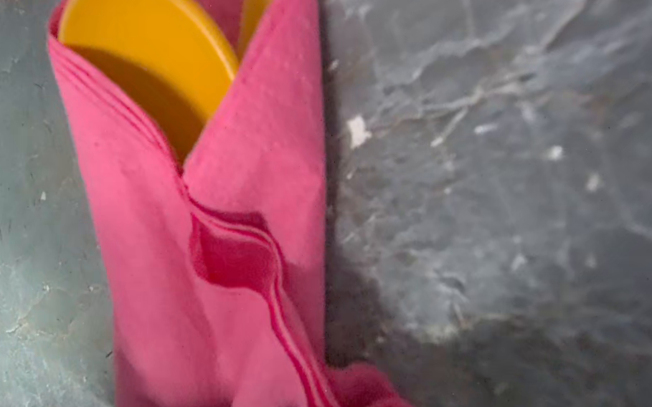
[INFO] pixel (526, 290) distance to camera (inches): 2.7
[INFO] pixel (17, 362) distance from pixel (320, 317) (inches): 7.6
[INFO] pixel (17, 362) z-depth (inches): 8.2
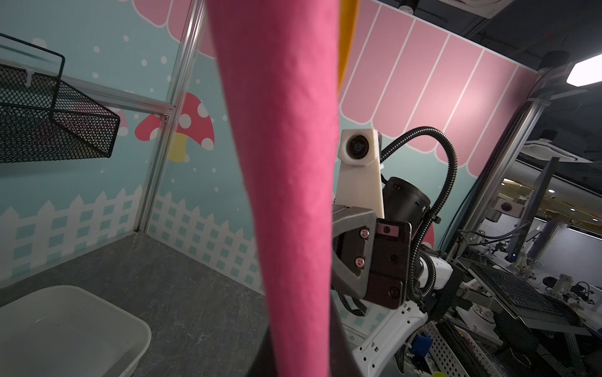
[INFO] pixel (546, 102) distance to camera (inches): 22.7
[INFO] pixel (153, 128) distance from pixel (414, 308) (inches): 34.7
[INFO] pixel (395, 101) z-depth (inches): 25.2
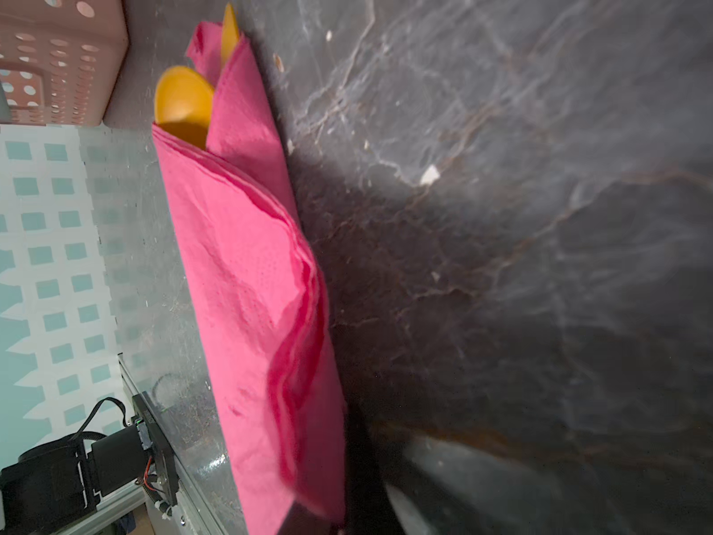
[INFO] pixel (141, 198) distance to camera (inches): 10.0
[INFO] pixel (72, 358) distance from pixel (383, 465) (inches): 29.8
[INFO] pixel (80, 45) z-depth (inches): 7.3
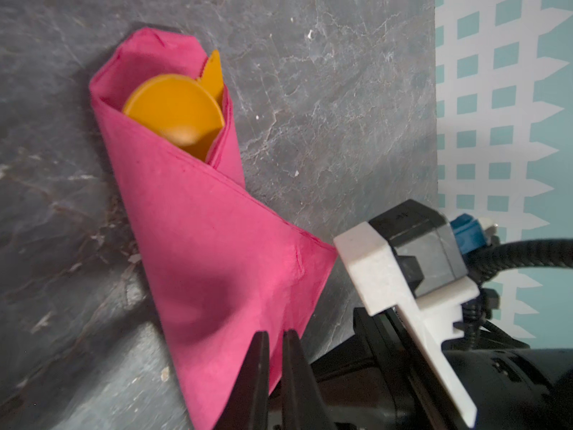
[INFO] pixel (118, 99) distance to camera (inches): 3.4
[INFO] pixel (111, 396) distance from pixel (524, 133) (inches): 24.1
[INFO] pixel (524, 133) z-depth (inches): 16.8
